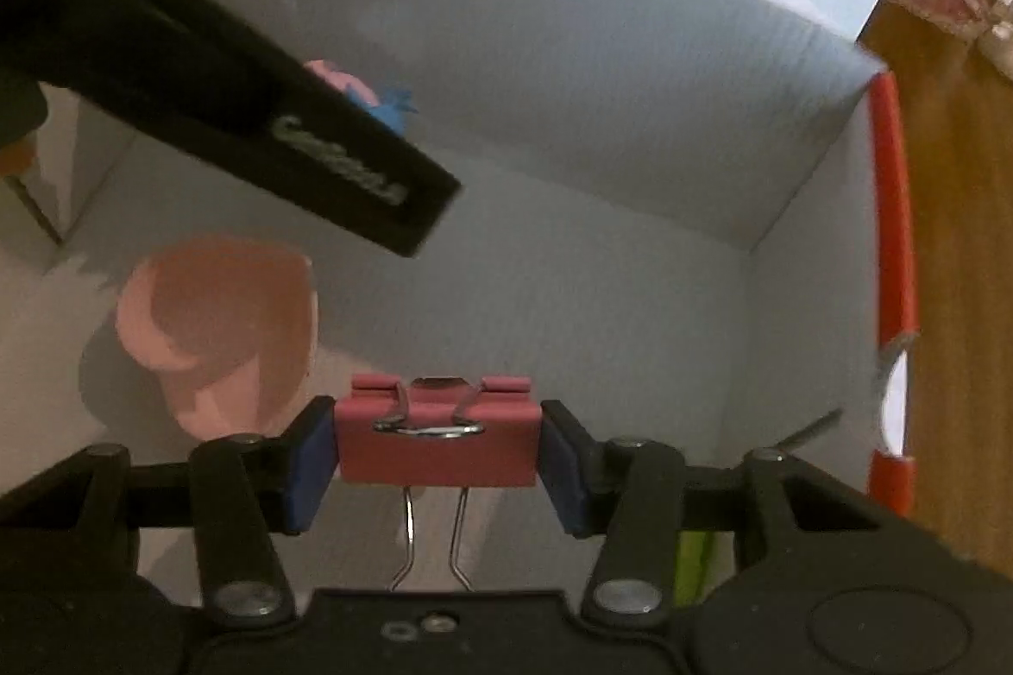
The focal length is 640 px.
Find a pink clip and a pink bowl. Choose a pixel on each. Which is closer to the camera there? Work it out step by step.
Pink clip: at (442, 431), depth: about 12.0 cm
Pink bowl: at (217, 314), depth: about 21.4 cm
Depths: 12.0 < 21.4
Closer: pink clip
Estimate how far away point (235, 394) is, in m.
0.197
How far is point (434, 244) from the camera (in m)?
0.239
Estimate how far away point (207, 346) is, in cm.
20.6
